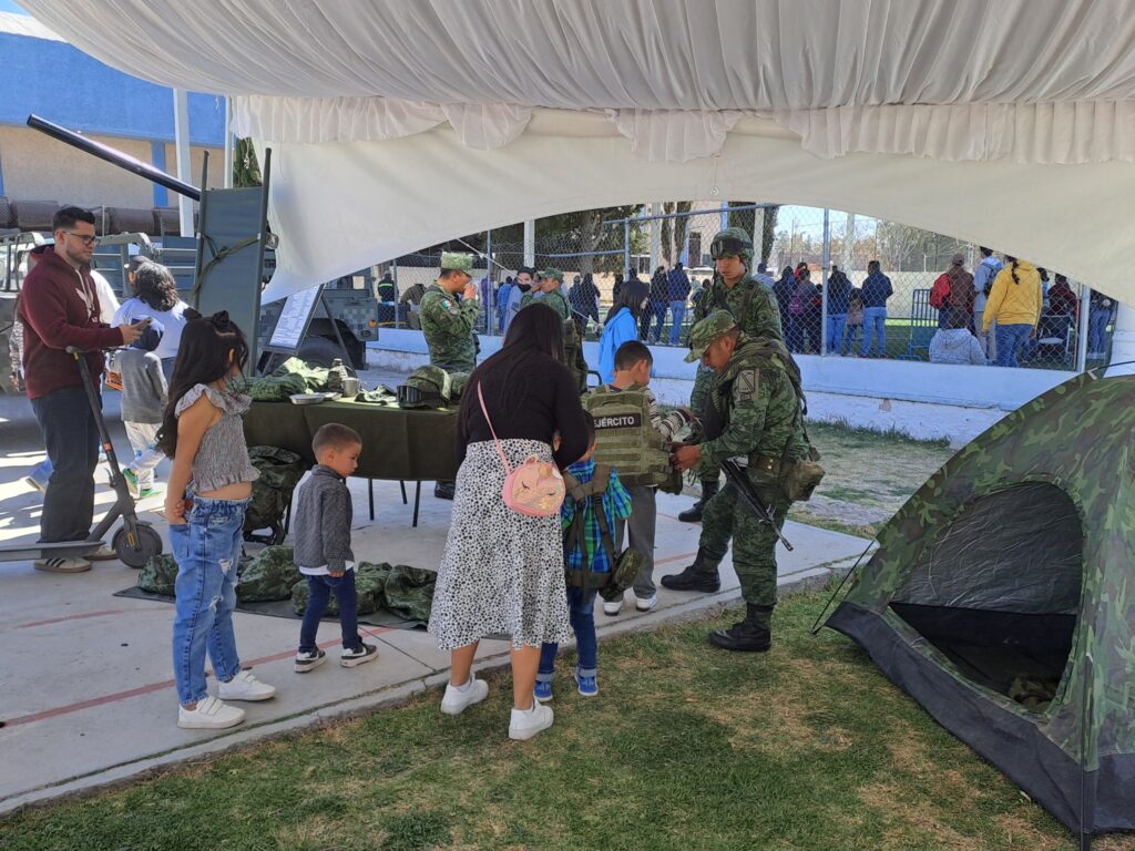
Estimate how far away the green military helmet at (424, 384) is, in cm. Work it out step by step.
Endpoints: (396, 387), (452, 387)
Real size ≈ 34.2 cm
Size in pixels = 452 - 396 = 56 px
Focal length ≈ 870 px
Distance = focal length * real size / size in pixels = 870 * 34.2 / 56 = 531.3 cm
